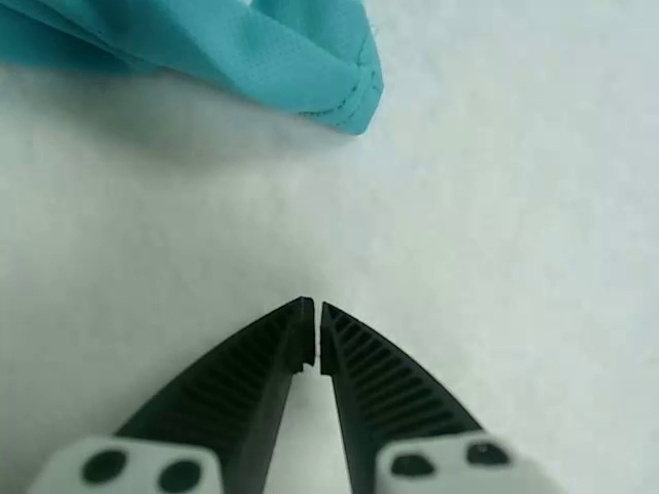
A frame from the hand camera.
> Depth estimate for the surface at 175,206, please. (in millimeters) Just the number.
140
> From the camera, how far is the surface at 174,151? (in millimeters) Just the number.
142
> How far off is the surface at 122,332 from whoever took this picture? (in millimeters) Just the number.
136
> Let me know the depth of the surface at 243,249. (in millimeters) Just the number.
140
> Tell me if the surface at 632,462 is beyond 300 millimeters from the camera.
no
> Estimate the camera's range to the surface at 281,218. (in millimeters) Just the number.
141
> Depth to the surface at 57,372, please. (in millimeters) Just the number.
135
